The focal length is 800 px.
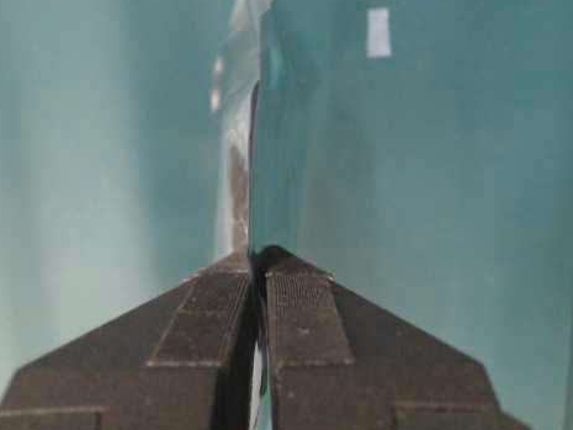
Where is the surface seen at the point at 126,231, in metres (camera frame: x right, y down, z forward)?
(-0.067, 0.007, 0.335)

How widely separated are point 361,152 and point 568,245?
101 mm

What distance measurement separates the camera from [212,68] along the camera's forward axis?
0.315m

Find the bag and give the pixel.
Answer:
(240, 118)

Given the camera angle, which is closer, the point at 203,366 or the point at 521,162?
the point at 203,366

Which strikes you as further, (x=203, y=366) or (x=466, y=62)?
(x=466, y=62)

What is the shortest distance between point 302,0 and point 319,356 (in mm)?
236

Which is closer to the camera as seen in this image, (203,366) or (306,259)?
(203,366)

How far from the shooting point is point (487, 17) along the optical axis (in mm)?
314

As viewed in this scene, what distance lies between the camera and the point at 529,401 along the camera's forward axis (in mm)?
373

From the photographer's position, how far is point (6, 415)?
0.257ft

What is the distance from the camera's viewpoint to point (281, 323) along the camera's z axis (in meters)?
0.108

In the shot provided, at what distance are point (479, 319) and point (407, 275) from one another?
0.133 ft

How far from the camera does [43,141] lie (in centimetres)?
32.1

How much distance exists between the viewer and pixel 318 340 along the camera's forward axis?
9.8 cm

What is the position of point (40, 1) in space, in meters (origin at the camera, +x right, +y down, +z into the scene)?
(-0.093, -0.080, 0.303)

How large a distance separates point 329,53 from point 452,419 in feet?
0.823

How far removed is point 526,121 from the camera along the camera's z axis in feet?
1.078
